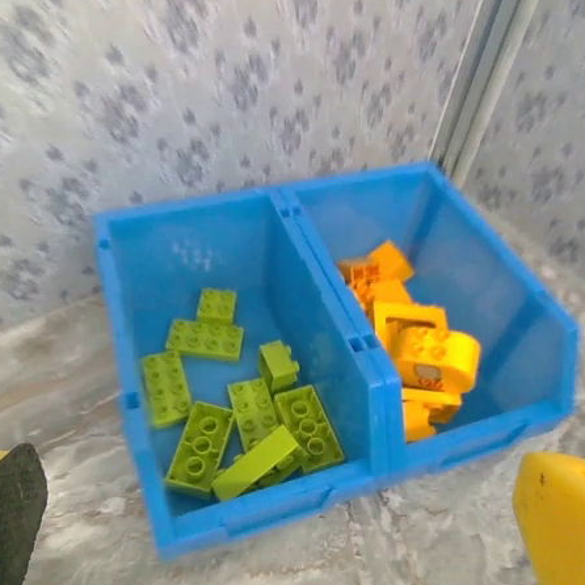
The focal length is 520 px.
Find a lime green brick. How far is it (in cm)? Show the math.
Position in the image: (209, 428)
Edges: (185, 493), (215, 406)
Size in pixels = sqrt((215 - 185)^2 + (493 - 406)^2) = 92 px
Physical size ≈ 6.8 cm
Distance = focal length * physical size / size in pixels = 520 * 6.8 / 92 = 38.4 cm
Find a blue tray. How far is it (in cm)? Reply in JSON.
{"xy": [269, 244], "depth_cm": 45.1}
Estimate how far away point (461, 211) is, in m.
0.434
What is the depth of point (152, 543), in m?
0.348
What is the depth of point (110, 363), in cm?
44.2
